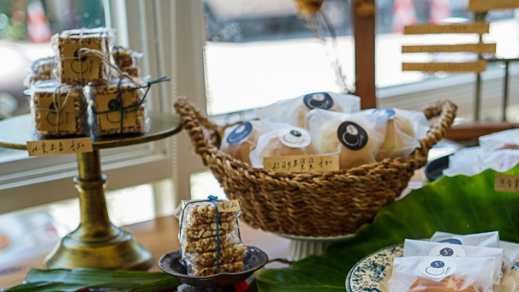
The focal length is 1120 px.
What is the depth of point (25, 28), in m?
1.700
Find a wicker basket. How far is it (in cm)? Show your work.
Position in the image: (310, 190)
Endpoints: (205, 164), (405, 182)
Apparent size = √((405 - 205)² + (182 - 164)²) = 201 px
Physical size ≈ 24.5 cm
Depth = focal length × physical size / apparent size = 1120 × 24.5 / 201 = 136.5 cm
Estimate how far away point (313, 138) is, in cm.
139.1
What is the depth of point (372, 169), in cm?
134.4
